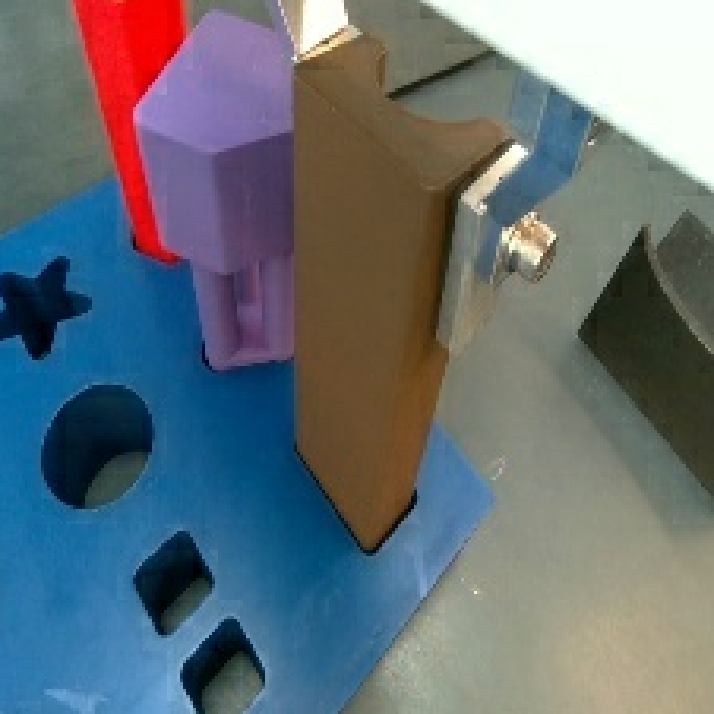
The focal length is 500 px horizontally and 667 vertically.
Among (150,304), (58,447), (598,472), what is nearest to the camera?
(58,447)

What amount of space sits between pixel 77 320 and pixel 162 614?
0.355 feet

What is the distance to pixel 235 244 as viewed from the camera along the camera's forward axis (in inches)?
6.62

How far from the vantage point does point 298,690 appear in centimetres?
17.5

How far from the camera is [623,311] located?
294mm

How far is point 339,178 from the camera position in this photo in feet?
0.403

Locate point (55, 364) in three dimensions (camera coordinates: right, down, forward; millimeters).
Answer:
(-133, 3, 218)

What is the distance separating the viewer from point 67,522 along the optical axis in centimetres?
19.0

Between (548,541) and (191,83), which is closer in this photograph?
(191,83)

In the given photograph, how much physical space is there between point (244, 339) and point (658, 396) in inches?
9.64

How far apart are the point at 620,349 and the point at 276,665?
24.8 centimetres

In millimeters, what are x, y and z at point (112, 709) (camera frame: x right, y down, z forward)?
(-82, 89, 166)

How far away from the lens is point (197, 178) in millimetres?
150

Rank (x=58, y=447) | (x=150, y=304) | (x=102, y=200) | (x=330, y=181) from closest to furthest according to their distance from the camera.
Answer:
(x=330, y=181) < (x=58, y=447) < (x=150, y=304) < (x=102, y=200)

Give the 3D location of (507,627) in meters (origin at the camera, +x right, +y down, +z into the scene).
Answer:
(0.074, 0.100, 0.243)

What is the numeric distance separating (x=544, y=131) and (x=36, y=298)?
0.249m

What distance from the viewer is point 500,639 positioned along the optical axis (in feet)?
0.787

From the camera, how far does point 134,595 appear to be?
0.596 feet

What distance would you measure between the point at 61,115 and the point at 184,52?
17.9 centimetres

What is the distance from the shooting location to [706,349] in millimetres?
262

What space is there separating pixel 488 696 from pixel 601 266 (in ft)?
0.800
